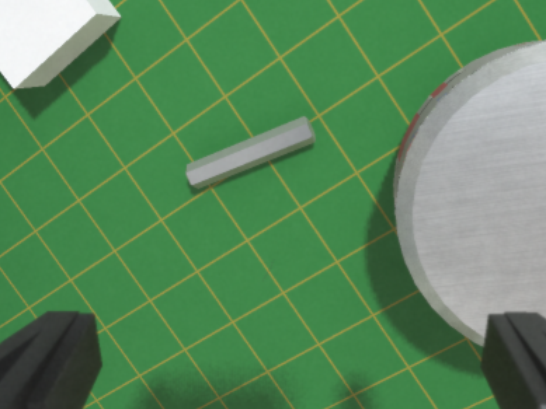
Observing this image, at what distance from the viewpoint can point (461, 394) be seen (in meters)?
0.190

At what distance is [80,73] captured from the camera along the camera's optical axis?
0.609 feet

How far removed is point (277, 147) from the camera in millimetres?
172

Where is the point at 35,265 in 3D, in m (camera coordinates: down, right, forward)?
(0.022, -0.087, 0.208)

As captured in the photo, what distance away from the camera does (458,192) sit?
0.138 m

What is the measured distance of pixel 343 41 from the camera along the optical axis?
16.7 centimetres

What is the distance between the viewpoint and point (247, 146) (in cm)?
17.4

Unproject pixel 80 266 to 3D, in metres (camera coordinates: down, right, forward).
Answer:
(0.022, -0.069, 0.205)

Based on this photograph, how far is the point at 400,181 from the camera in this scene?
144 millimetres

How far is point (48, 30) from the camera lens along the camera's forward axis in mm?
166

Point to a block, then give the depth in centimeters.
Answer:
[34, 7], 16.5 centimeters
